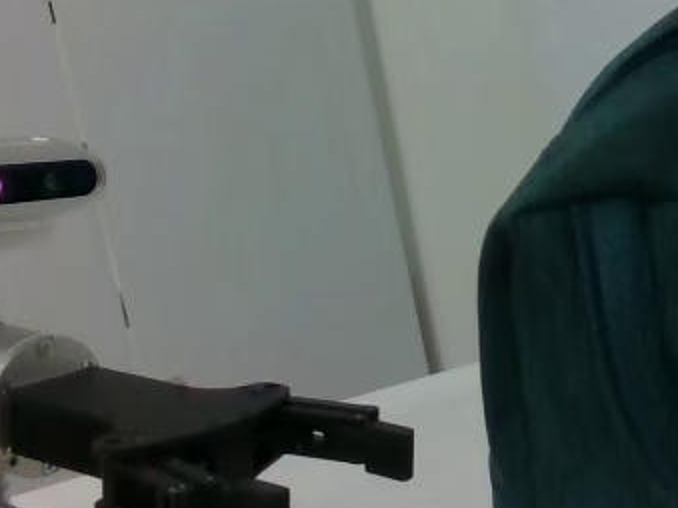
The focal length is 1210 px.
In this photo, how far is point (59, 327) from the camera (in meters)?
1.44

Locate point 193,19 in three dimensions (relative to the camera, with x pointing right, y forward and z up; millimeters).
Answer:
(-170, 1430, 275)

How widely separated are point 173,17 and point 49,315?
1.219 ft

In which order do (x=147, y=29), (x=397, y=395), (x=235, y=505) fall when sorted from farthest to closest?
(x=147, y=29)
(x=397, y=395)
(x=235, y=505)

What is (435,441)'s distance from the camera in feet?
2.30

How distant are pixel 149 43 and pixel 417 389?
74.3 centimetres

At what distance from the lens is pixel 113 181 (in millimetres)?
1432

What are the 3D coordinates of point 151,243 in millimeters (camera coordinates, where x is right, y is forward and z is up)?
(-218, 1441, 13)

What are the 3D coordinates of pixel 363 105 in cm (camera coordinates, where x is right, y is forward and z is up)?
(2.8, 144.9, 17.9)

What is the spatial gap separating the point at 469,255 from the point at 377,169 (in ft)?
0.70

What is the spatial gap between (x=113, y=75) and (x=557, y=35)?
24.02 inches

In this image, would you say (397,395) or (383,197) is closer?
(397,395)

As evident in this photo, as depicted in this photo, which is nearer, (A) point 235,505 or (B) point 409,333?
(A) point 235,505

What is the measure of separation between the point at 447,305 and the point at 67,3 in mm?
554

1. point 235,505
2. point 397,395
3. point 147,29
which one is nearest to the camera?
point 235,505

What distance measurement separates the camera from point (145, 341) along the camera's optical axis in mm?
1451

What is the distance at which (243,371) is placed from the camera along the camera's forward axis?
146.7 cm

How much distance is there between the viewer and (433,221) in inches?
53.51

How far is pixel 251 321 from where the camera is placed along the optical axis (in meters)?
1.46

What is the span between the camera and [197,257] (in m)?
1.45

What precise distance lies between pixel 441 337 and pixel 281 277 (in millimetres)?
204

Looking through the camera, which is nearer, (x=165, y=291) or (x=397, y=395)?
(x=397, y=395)

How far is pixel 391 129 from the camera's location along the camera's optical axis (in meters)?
1.41
